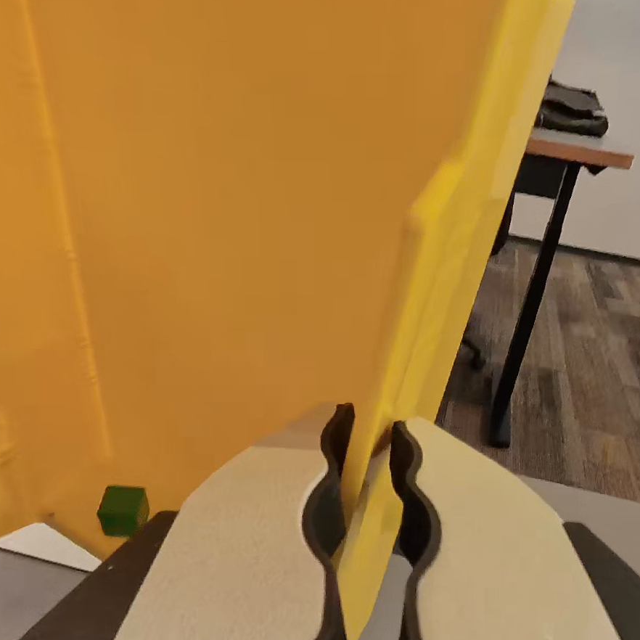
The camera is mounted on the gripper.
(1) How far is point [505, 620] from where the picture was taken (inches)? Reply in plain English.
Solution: The distance between the lens and point [505, 620] is 2.6 inches.
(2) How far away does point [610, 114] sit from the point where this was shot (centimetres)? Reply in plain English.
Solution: Point [610, 114] appears at a camera distance of 420.9 centimetres.
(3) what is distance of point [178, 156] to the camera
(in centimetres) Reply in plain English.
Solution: In this image, the depth of point [178, 156] is roughly 22.2 centimetres.
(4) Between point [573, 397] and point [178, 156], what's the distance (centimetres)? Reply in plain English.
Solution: The real-world distance between point [573, 397] and point [178, 156] is approximately 247.7 centimetres.
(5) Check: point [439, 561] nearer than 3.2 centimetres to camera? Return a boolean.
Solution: False
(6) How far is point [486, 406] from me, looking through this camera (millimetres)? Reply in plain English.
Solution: Point [486, 406] appears at a camera distance of 2241 millimetres.
